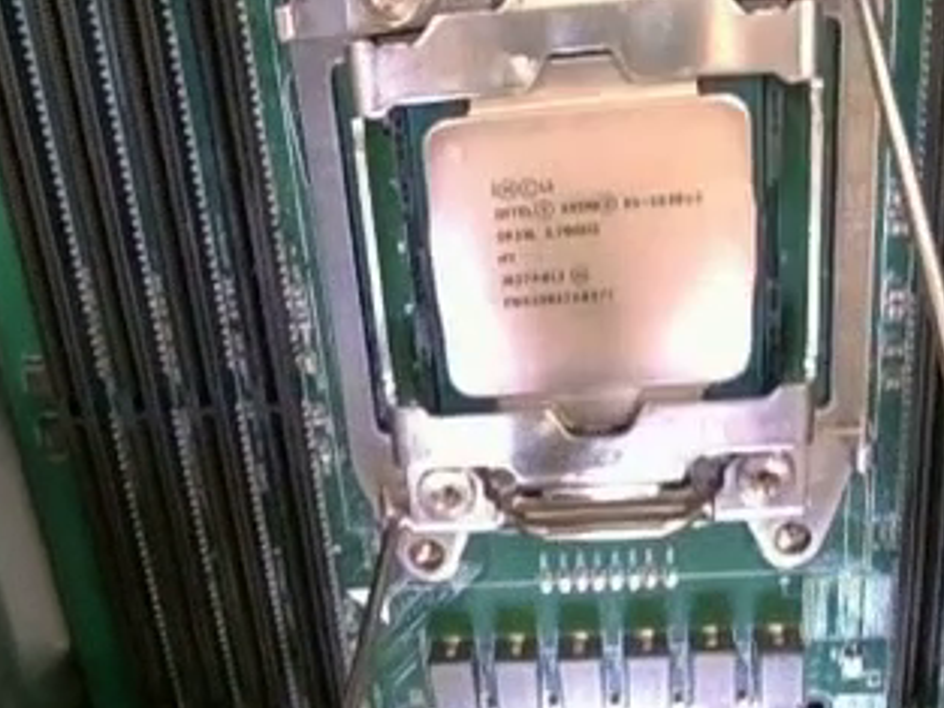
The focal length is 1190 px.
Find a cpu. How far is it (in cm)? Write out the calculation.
Position in the image: (586, 248)
Opposite edges: (430, 255), (755, 238)
Apparent size = sqrt((755 - 430)^2 + (255 - 238)^2) = 325 px
Real size ≈ 4.3 cm
Depth = focal length * real size / apparent size = 1190 * 4.3 / 325 = 15.7 cm
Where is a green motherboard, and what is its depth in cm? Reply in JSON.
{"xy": [698, 619], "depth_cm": 18.8}
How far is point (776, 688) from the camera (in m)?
0.18
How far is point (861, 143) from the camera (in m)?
0.15
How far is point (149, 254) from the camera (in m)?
0.17
